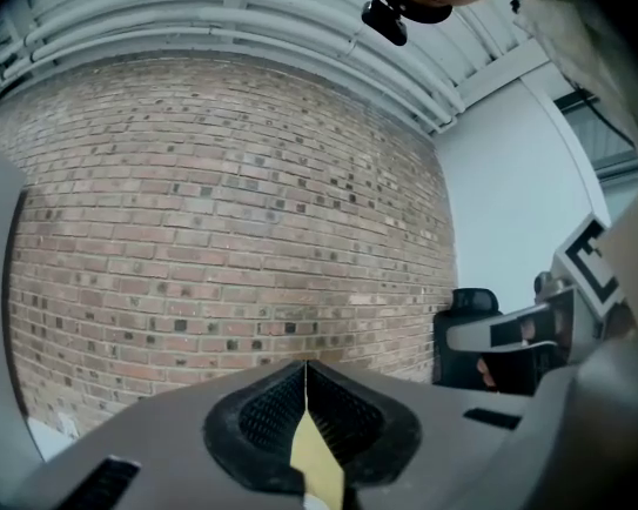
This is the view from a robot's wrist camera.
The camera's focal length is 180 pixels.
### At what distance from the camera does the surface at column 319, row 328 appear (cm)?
65.7cm.

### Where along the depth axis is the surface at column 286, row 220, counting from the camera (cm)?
67.6cm.

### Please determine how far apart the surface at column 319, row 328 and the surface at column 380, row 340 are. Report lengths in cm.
34.6cm.

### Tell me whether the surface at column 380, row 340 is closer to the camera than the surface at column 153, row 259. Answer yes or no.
No.

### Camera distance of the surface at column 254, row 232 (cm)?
61.4cm.

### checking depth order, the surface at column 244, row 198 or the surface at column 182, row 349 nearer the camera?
The surface at column 182, row 349.

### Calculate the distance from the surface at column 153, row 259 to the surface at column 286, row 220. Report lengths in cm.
49.5cm.

